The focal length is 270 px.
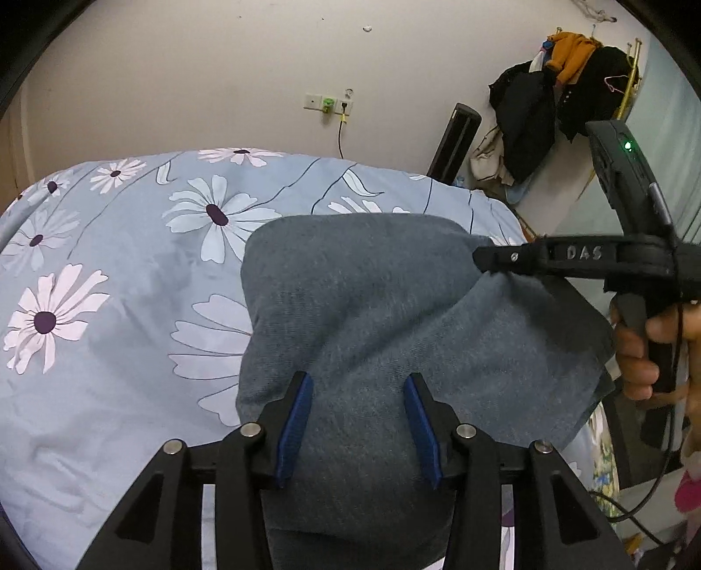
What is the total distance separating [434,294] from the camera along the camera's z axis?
13.7 cm

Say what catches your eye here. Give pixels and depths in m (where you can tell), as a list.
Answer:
- bed [109,262]
- socket [329,105]: 1.150 m
- grey-blue fleece garment [350,307]: 0.125 m
- plain off-white wall [218,65]

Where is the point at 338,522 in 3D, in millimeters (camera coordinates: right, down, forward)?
(-6, 76, 73)

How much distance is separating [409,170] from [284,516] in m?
1.757

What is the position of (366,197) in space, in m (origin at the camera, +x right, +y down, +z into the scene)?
(0.021, -0.188, 0.436)

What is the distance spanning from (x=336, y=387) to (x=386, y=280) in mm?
59

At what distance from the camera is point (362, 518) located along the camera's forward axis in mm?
74

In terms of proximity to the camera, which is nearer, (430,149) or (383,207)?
(383,207)

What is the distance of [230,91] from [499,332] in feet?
5.342

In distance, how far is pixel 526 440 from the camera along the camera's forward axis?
0.103 metres

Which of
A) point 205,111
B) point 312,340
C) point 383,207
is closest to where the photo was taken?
point 312,340

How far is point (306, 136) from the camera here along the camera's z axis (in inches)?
50.68

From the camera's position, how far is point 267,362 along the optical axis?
0.367 ft

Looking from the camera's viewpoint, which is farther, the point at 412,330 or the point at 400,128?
the point at 400,128

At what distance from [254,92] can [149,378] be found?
152.5 centimetres

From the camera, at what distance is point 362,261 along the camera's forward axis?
0.138m

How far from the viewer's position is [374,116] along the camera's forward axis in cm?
123.0

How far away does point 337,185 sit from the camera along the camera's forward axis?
441 mm
